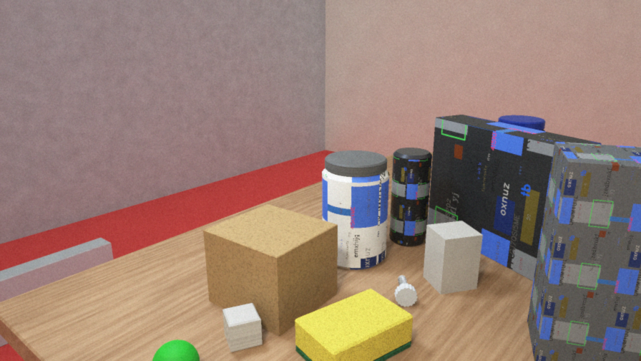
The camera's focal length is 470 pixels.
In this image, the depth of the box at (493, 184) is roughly 24 inches.
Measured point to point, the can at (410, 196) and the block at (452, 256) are 5 inches apart.
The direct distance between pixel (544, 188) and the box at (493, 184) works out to 3 inches.
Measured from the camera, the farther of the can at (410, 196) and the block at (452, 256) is the can.
